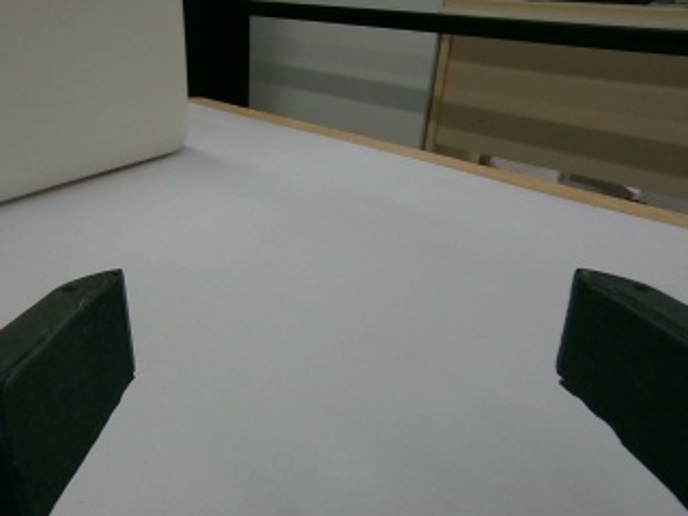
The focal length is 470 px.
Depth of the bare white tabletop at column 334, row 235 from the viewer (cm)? I'd estimate 32.1cm.
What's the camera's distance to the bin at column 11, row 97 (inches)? About 11.7in.
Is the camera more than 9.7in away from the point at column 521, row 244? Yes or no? yes
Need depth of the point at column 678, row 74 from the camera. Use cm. I'd estimate 117.2cm.
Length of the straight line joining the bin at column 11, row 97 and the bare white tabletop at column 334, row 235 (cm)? Around 23.9cm.
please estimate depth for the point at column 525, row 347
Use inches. Depth: 9.2in.
